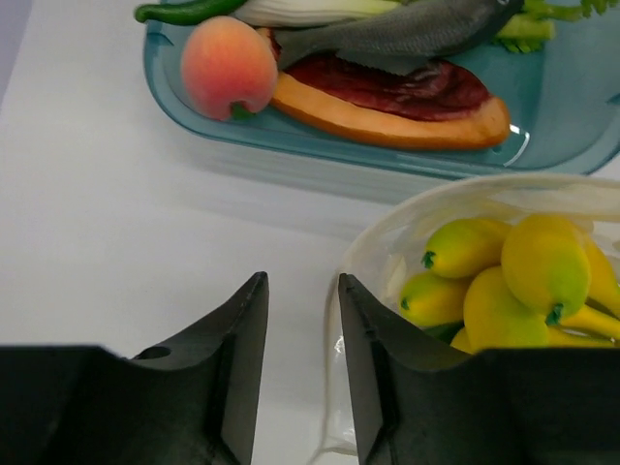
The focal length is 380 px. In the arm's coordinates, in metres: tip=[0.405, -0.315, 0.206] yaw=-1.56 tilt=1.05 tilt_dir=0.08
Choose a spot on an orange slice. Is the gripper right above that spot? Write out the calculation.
Orange slice: at (387, 124)
Where the gripper would land: (332, 297)
Gap right in the picture ≈ 0.049 m
Gap up in the picture ≈ 0.143 m
Picture right, in the arm's axes = (cos(yaw), sin(yaw)) = (cos(-1.56), sin(-1.56)) = (0.011, -1.000)
Picture up, in the arm's axes = (-sin(yaw), cos(yaw)) = (1.000, 0.011)
Move = gap right × picture right + gap up × picture up = 0.049 × (0.011, -1.000) + 0.143 × (1.000, 0.011) = (0.144, -0.047) m
Goal = tip + move = (0.405, -0.315) + (0.144, -0.047) = (0.549, -0.362) m
Length of the move = √(0.144² + (-0.047)²) = 0.151 m
Lined up (within 0.02 m)? 0.151 ≥ 0.02, so no
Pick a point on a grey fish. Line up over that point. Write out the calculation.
Grey fish: at (417, 34)
Where the gripper would land: (332, 297)
Gap right in the picture ≈ 0.071 m
Gap up in the picture ≈ 0.211 m
Picture right, in the arm's axes = (cos(yaw), sin(yaw)) = (cos(-1.56), sin(-1.56)) = (0.011, -1.000)
Picture up, in the arm's axes = (-sin(yaw), cos(yaw)) = (1.000, 0.011)
Move = gap right × picture right + gap up × picture up = 0.071 × (0.011, -1.000) + 0.211 × (1.000, 0.011) = (0.212, -0.069) m
Goal = tip + move = (0.405, -0.315) + (0.212, -0.069) = (0.617, -0.384) m
Length of the move = √(0.212² + (-0.069)²) = 0.223 m
Lined up to begin with (within 0.02 m)? 0.223 ≥ 0.02, so no
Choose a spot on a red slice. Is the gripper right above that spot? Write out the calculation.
Red slice: at (387, 87)
Where the gripper would land: (332, 297)
Gap right in the picture ≈ 0.049 m
Gap up in the picture ≈ 0.179 m
Picture right, in the arm's axes = (cos(yaw), sin(yaw)) = (cos(-1.56), sin(-1.56)) = (0.011, -1.000)
Picture up, in the arm's axes = (-sin(yaw), cos(yaw)) = (1.000, 0.011)
Move = gap right × picture right + gap up × picture up = 0.049 × (0.011, -1.000) + 0.179 × (1.000, 0.011) = (0.180, -0.047) m
Goal = tip + move = (0.405, -0.315) + (0.180, -0.047) = (0.585, -0.362) m
Length of the move = √(0.180² + (-0.047)²) = 0.186 m
Lined up (within 0.02 m)? 0.186 ≥ 0.02, so no
